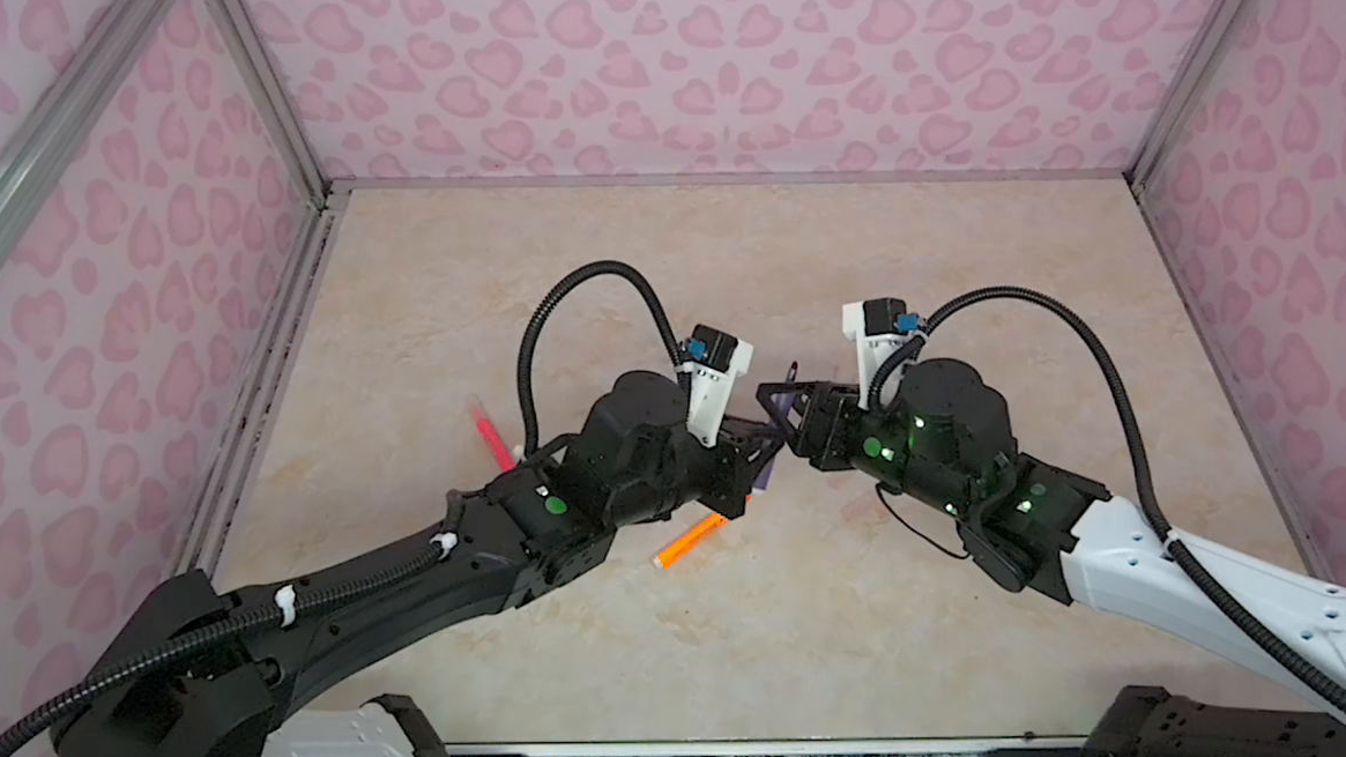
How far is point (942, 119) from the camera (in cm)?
119.6
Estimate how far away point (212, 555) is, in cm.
91.6
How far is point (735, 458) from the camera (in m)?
0.679
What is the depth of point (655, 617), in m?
0.854
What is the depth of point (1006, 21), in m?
1.078
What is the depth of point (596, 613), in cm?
85.8
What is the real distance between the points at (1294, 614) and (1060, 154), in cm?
87.1
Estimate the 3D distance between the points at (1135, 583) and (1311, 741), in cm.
13.6
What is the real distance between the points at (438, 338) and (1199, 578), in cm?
83.3
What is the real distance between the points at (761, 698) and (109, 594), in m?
0.638
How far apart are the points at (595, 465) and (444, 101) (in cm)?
70.8
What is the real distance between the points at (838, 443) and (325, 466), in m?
0.593
